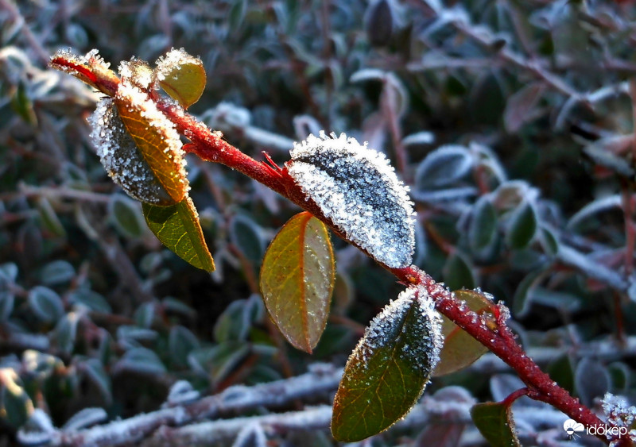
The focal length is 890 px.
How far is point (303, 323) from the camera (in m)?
0.119
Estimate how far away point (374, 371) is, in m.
0.109
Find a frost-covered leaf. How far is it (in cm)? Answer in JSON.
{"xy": [389, 367], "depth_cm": 10.9}
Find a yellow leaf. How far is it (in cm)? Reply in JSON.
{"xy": [299, 280], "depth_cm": 11.8}
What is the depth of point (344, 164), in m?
0.108
